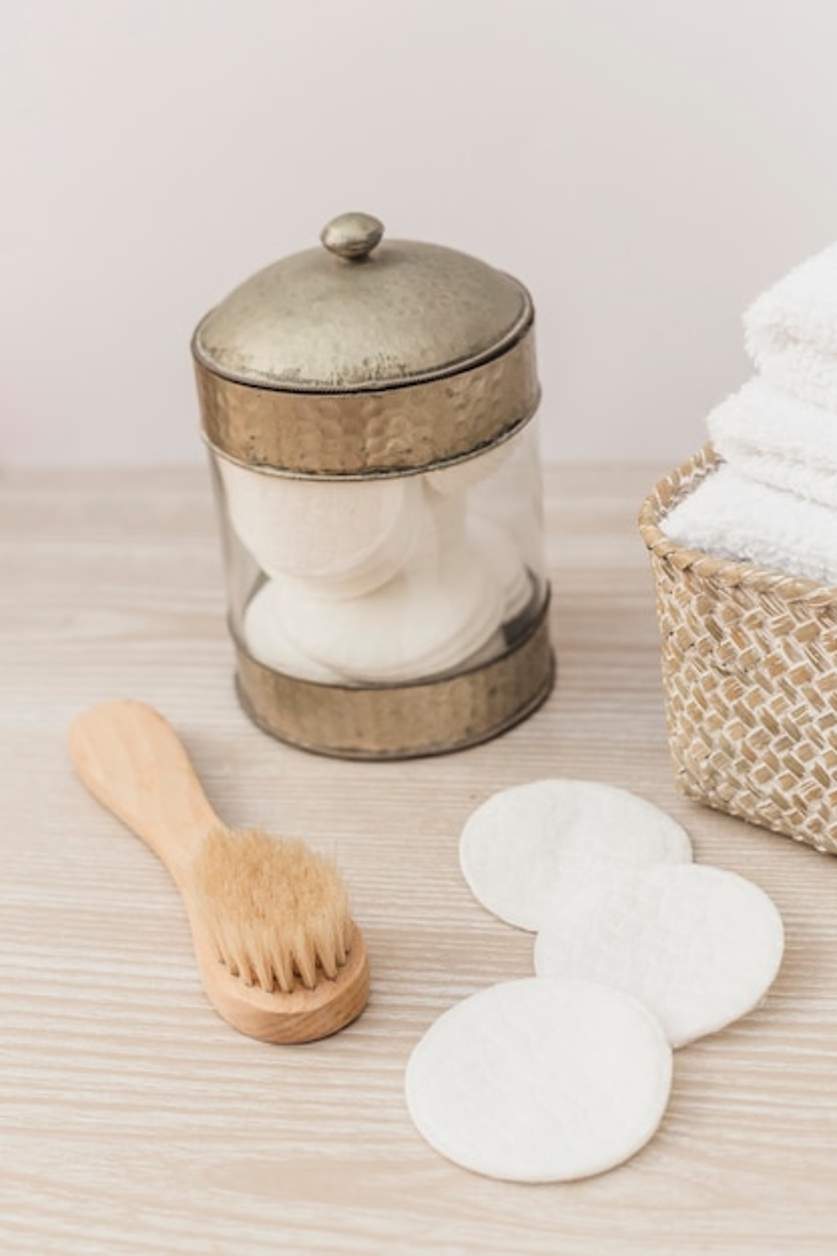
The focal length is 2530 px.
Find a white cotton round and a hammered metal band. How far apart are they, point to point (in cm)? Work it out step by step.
White cotton round: pixel (540, 1080), depth ≈ 58.0 cm
Hammered metal band: pixel (372, 420), depth ≈ 66.0 cm
Gap across the image ≈ 16.3 cm
Depth gap = 66.0 - 58.0 = 8.0 cm
Straight-line distance = √(gap across the image² + depth gap²) = √(16.3² + 8.0²) = 18.2 cm
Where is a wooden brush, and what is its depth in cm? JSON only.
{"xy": [231, 883], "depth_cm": 61.9}
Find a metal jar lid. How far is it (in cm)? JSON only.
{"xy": [366, 358], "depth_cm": 65.6}
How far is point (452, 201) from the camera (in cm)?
84.8
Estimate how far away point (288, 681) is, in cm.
71.7
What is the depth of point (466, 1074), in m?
0.586
